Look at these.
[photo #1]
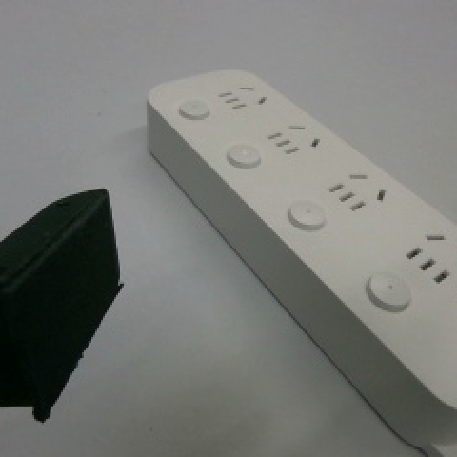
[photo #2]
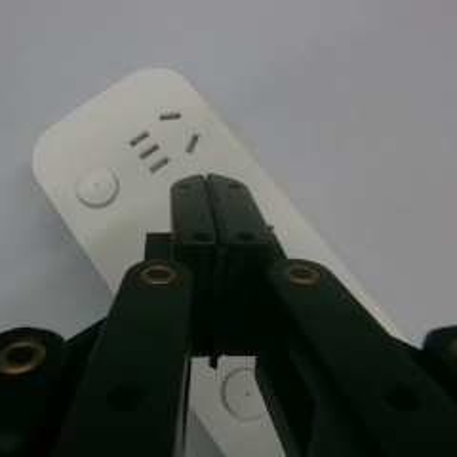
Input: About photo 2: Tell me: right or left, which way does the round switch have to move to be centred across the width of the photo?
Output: Right.
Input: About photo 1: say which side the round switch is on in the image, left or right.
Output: Right.
